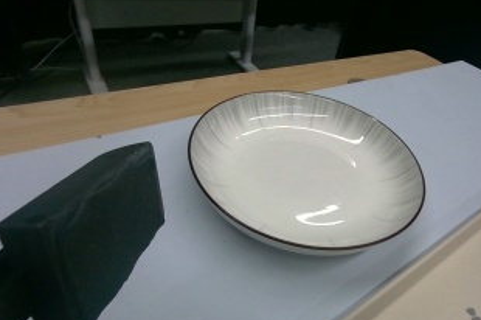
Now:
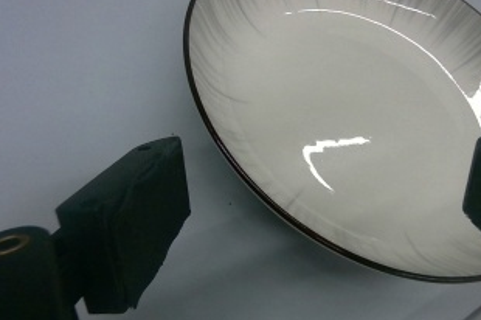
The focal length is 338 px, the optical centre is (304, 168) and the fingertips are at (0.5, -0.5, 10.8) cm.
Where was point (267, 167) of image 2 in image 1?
[244, 215]
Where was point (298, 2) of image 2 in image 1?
[249, 127]
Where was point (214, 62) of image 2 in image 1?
[204, 167]
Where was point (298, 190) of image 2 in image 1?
[264, 224]
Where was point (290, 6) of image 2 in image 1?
[245, 130]
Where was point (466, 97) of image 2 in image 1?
[367, 159]
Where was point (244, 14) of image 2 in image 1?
[217, 139]
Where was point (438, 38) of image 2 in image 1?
[342, 128]
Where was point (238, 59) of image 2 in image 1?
[217, 164]
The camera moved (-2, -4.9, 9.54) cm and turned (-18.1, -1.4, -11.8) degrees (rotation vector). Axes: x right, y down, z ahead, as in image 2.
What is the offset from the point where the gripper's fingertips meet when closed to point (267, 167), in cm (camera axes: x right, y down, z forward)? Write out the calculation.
Same point in image 1: (244, 215)
Lens distortion: small
With the camera's turn undone = (244, 215) rotated by (18.1, 1.4, 11.8) degrees = (255, 95)
Disparity in y = 95 − 167 = -72 px
Pixels from centre = 95 − 168 = -73 px
Depth = (focal length × move down − pixels from centre × move ahead) / disparity = (338 × (-4.9) − (-73) × 9.54) / (-72) = (-1656.2 − (-696.42)) / (-72) = -959.78 / (-72) = 13.3 cm
Right of the camera = (x − centre x) × depth / focal length = (267 − 304) × 13.3 / 338 = -1.5 cm
Down from the camera = (y − centre y) × depth / focal length = (167 − 168) × 13.3 / 338 = 0.0 cm
From the fingertips = (right, down, depth) − fingertips = (-1.5, 0.0, 13.3) − (0.5, -0.5, 10.8) = (-2.0, 0.5, 2.5) cm
Is that point where the fingertips would close? no
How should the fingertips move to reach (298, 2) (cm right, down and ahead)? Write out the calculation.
Same point in image 1: (249, 127)
Lens distortion: small
With the camera's turn undone = (249, 127) rotated by (18.1, 1.4, 11.8) degrees = (275, 0)
Disparity in x = 275 − 298 = -23 px
Pixels from centre = 275 − 304 = -29 px
Depth = (focal length × move right − pixels from centre × move ahead) / disparity = (338 × (-2) − (-29) × 9.54) / (-23) = (-676 − (-276.66)) / (-23) = -399.34 / (-23) = 17.4 cm
Right of the camera = (x − centre x) × depth / focal length = (298 − 304) × 17.4 / 338 = -0.3 cm
Down from the camera = (y − centre y) × depth / focal length = (2 − 168) × 17.4 / 338 = -8.5 cm
From the fingertips = (right, down, depth) − fingertips = (-0.3, -8.5, 17.4) − (0.5, -0.5, 10.8) = (-0.8, -8.0, 6.6) cm
Is that point where the fingertips would close? no
